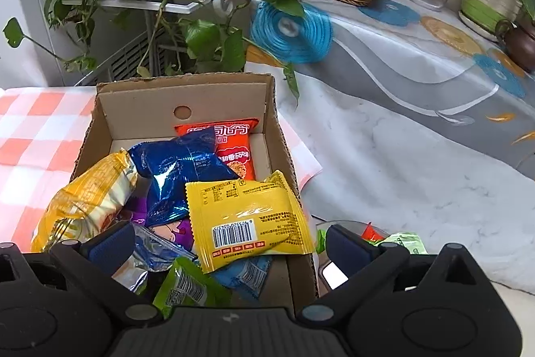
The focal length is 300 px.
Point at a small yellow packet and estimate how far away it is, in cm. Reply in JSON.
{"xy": [239, 219], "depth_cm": 19.9}
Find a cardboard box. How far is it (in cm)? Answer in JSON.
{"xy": [137, 110], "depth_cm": 31.9}
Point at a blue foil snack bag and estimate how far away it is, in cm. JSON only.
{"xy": [179, 161], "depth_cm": 22.8}
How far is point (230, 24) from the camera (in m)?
0.370
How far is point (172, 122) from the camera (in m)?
0.336
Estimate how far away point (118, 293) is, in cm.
6.3
